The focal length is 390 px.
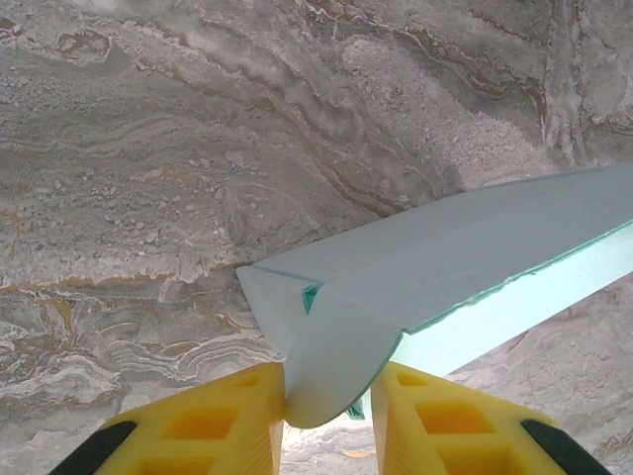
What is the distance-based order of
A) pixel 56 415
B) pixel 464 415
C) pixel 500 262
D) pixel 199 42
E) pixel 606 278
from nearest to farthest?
pixel 464 415
pixel 500 262
pixel 606 278
pixel 56 415
pixel 199 42

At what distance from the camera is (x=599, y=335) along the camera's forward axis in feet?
0.970

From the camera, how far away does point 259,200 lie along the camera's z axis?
0.206 metres

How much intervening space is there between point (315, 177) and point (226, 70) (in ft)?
0.239

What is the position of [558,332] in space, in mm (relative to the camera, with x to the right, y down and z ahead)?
(173, 69, 280)

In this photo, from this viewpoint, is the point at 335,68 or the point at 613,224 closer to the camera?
the point at 613,224

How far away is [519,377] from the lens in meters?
0.265

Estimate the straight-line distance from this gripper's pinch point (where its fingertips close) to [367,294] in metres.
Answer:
0.024

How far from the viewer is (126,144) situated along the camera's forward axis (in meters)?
0.184

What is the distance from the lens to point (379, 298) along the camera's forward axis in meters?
0.093

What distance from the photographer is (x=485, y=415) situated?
0.214 feet

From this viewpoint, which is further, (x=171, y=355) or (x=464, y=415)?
(x=171, y=355)

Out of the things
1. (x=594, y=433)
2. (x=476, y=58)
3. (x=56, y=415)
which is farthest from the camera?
(x=594, y=433)

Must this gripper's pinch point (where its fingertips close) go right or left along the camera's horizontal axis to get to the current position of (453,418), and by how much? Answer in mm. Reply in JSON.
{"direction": "right", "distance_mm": 23}

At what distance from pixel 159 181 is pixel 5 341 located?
3.70 inches

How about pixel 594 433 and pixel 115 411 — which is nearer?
pixel 115 411

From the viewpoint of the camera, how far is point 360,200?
0.228m

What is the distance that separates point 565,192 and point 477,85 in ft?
0.512

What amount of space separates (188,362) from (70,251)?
0.074 m

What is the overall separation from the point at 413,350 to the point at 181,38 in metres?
0.186

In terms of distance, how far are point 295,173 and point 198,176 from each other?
51mm

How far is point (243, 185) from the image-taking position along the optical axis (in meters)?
0.203

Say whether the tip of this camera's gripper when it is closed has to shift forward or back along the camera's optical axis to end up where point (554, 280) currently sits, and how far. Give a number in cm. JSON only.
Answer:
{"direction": "forward", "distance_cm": 3.2}

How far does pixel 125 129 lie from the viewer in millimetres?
184

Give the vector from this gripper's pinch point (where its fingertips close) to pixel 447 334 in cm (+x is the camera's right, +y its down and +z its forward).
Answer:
(3.5, -0.7, 1.9)

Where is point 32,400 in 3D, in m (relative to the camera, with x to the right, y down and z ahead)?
(-0.124, 0.070, 0.165)

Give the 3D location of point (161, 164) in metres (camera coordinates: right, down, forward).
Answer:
(-0.078, -0.036, 0.189)
